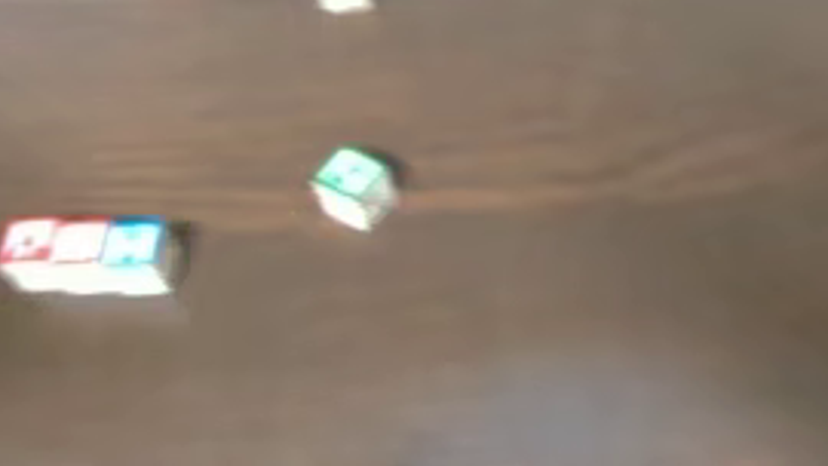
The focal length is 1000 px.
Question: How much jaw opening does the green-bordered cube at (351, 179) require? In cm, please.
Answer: 4.2

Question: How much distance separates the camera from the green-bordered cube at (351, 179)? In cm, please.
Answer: 54.6

